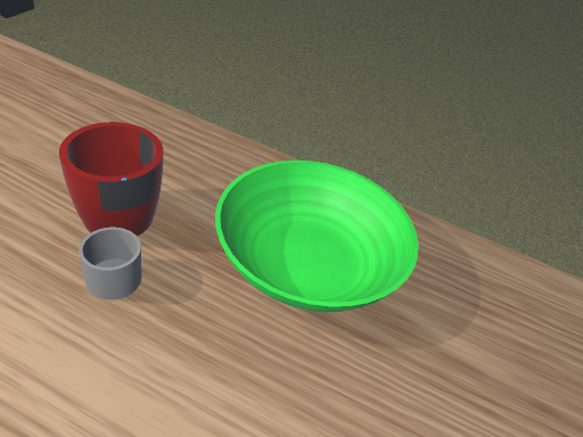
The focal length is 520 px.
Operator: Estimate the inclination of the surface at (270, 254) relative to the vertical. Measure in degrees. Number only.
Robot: 90
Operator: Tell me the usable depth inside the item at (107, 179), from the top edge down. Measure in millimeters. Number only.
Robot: 53
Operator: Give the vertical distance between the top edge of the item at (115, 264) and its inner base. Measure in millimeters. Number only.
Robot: 25
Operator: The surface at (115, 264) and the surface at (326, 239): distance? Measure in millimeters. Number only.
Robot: 139
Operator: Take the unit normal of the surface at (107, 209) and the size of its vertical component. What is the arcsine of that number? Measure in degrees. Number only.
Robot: 6
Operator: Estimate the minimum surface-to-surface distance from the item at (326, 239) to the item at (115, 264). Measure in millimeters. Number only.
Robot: 44
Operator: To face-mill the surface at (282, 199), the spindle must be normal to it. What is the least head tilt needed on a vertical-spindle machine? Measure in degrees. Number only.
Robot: 43
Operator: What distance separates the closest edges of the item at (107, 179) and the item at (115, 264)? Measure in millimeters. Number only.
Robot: 9
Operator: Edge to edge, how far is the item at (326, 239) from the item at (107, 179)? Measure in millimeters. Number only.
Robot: 38
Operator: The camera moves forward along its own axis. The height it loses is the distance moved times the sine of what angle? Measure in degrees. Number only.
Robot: 43
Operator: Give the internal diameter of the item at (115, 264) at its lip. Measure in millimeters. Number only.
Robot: 29
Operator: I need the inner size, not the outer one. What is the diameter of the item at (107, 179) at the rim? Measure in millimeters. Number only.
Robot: 51
